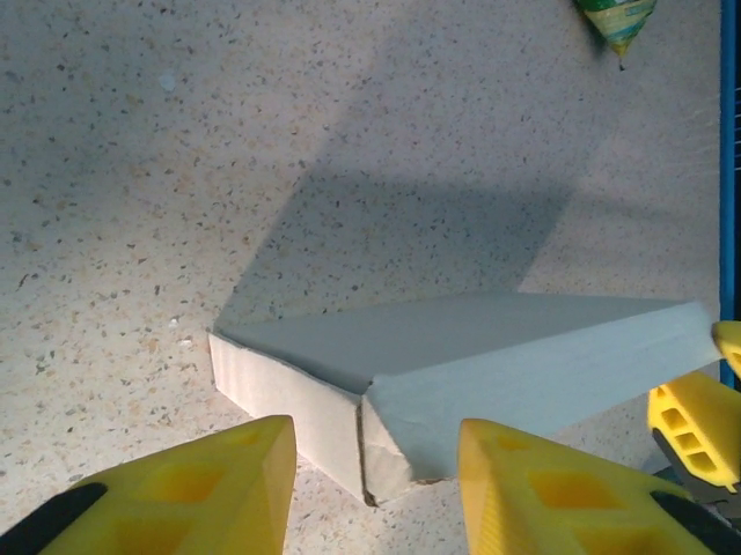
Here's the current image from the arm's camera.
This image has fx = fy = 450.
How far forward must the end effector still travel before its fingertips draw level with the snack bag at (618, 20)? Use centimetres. 35.7 cm in the pointing direction.
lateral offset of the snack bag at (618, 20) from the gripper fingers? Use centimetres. I'd say 19.5 cm to the right.
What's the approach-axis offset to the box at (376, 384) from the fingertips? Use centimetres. About 1.9 cm, forward only.
